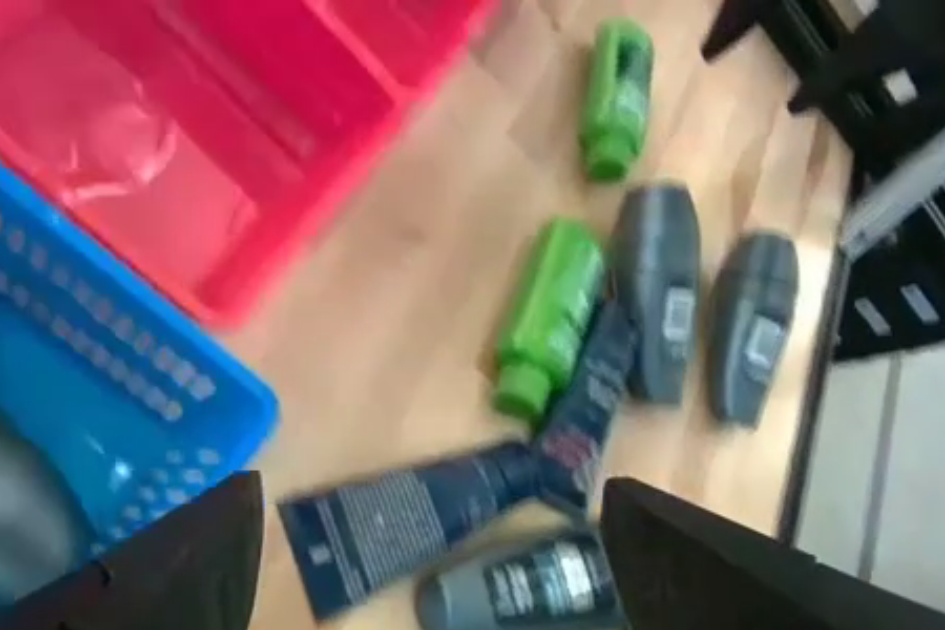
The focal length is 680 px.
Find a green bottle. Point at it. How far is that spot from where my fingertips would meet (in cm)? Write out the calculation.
Where the fingertips would meet: at (436, 504), depth ≈ 11.0 cm
Green bottle: at (612, 133), depth ≈ 36.3 cm
Ahead = object depth - fingertip depth = 36.3 - 11.0 = 25.3 cm
Right of the fingertips ≈ 11.8 cm
Down from the fingertips ≈ -15.4 cm
Total distance = √(ahead² + right² + down²) = √(25.3² + 11.8² + (-15.4)²) = 31.9 cm
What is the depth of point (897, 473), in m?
2.33
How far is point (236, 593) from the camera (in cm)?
9.2
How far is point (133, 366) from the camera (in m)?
0.20
